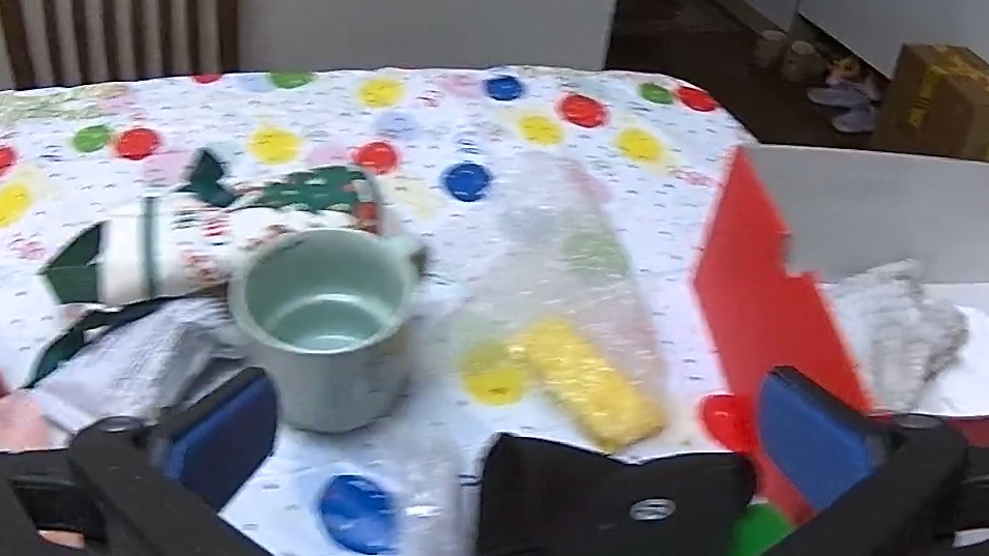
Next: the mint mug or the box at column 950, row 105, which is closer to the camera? the mint mug
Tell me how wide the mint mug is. 82 millimetres
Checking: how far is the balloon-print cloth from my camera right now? 504 millimetres
